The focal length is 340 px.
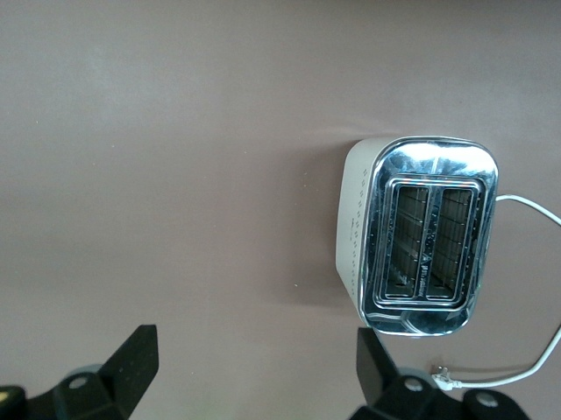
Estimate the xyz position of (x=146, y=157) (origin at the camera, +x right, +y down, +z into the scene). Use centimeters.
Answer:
(-22.0, -8.8, 54.7)

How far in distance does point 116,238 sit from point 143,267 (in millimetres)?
67

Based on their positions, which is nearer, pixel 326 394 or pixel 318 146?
pixel 318 146

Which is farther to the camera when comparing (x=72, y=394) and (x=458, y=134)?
(x=458, y=134)

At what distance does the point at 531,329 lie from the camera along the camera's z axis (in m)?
0.627

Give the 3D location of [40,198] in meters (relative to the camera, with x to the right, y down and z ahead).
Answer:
(-0.400, -0.022, 0.555)

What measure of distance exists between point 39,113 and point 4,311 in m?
0.353

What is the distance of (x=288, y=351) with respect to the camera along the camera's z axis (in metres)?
0.622

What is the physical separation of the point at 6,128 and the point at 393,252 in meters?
0.621

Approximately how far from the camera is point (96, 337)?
0.605 meters

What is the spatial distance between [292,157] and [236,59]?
6.83 inches

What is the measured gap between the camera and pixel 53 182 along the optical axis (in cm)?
55.1

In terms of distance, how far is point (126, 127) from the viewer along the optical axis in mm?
538

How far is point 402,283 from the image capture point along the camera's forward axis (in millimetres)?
436

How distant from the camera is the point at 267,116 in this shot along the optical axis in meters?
0.541

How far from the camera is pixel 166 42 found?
1.693ft

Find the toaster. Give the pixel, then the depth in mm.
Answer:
(421,241), 409 mm

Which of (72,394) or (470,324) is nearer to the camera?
(72,394)
